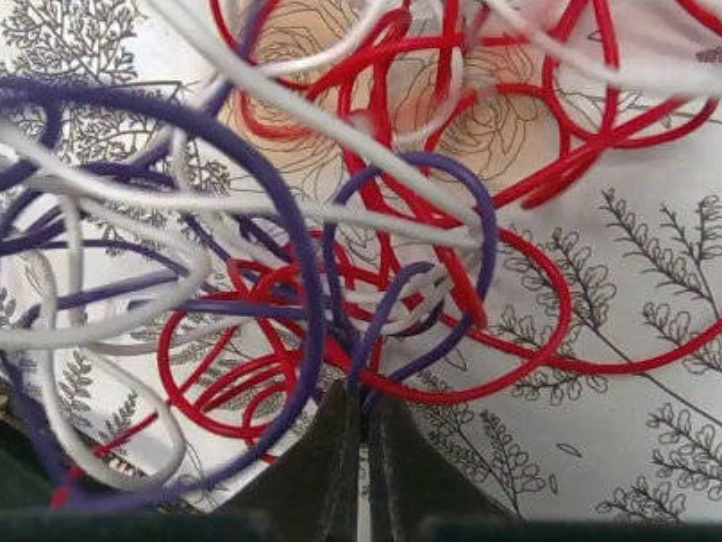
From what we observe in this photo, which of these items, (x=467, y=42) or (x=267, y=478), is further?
(x=467, y=42)

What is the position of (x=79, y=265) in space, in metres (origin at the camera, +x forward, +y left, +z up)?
(0.175, 0.070, 0.001)

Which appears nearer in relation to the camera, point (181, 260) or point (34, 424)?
point (181, 260)

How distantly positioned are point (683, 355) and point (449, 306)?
0.145 ft

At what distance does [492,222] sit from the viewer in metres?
0.12

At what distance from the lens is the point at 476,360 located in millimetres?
142

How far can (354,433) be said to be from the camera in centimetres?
11.1

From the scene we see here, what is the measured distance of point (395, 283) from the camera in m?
0.13

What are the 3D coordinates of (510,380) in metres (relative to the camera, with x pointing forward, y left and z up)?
(0.135, -0.029, -0.021)

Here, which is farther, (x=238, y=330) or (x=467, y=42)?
(x=238, y=330)

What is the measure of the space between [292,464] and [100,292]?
10.4 cm

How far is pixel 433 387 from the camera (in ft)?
0.48

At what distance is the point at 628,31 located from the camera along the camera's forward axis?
125mm

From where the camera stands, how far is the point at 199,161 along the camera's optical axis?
16.7 cm

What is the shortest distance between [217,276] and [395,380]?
5.0cm

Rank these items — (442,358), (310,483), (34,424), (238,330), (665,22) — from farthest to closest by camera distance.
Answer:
(34,424) > (238,330) > (442,358) > (665,22) > (310,483)

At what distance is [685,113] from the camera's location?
4.79 inches

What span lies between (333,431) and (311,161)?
6.6 centimetres

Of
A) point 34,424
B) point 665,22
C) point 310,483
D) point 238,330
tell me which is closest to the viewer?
point 310,483

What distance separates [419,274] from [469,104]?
35mm

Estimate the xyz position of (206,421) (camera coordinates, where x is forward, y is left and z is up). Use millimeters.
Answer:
(166, 37, -36)

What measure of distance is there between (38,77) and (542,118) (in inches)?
5.19

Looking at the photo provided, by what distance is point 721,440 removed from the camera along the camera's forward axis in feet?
0.41
